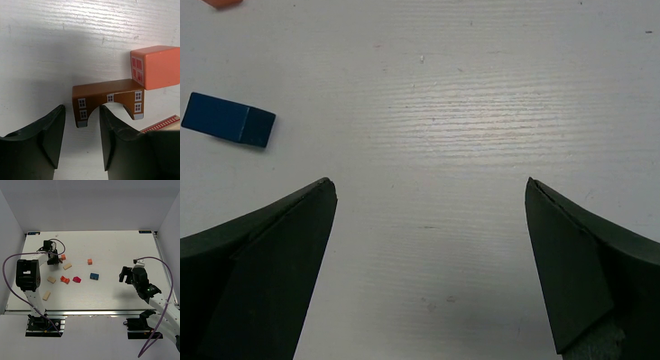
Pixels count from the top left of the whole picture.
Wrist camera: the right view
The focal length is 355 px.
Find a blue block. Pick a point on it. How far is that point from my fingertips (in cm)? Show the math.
Where the fingertips would meet: at (429, 188), depth ~ 14.9 cm
Blue block: at (228, 120), depth ~ 27.1 cm
Forward = object depth - fingertip depth = 27.1 - 14.9 = 12.2 cm
Right of the fingertips ~ -16.1 cm
Down from the fingertips ~ -3.8 cm
Straight-line distance = sqrt(forward**2 + right**2 + down**2) = sqrt(12.2**2 + (-16.1)**2 + (-3.8)**2) = 20.6 cm
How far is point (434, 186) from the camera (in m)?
0.262
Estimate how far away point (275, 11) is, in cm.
31.0
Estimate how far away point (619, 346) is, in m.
0.074
